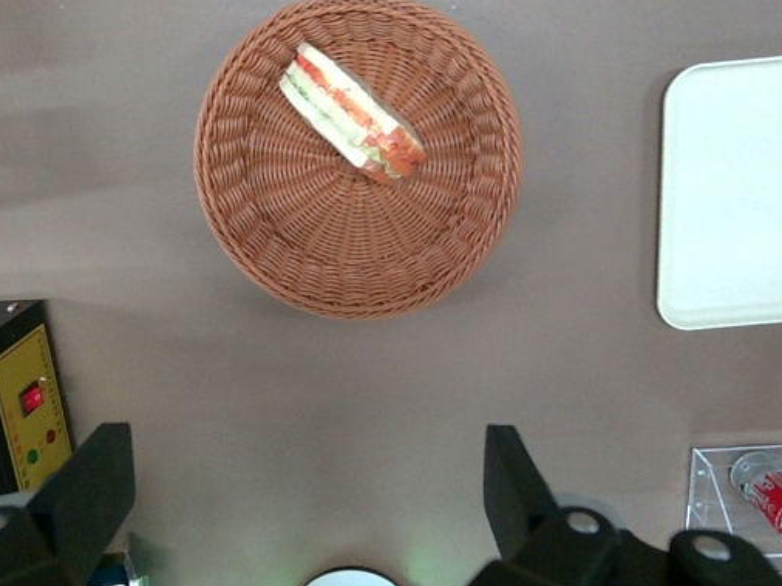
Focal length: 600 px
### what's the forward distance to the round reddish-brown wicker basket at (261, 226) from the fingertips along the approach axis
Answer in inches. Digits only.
17.1

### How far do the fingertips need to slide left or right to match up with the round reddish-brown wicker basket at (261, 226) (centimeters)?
8.0 to the left

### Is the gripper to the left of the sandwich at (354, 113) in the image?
yep

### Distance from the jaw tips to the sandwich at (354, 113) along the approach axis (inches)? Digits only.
12.8

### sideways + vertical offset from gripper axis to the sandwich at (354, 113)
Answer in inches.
0.4 to the right and 3.9 up

